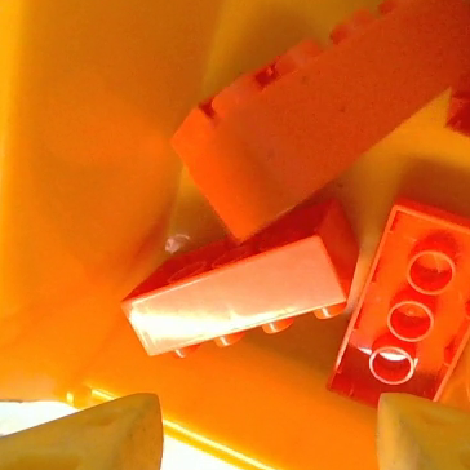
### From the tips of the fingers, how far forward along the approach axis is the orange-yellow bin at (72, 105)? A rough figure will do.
Estimated 3 cm.

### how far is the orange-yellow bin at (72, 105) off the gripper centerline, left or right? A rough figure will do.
Should be 4 cm left.

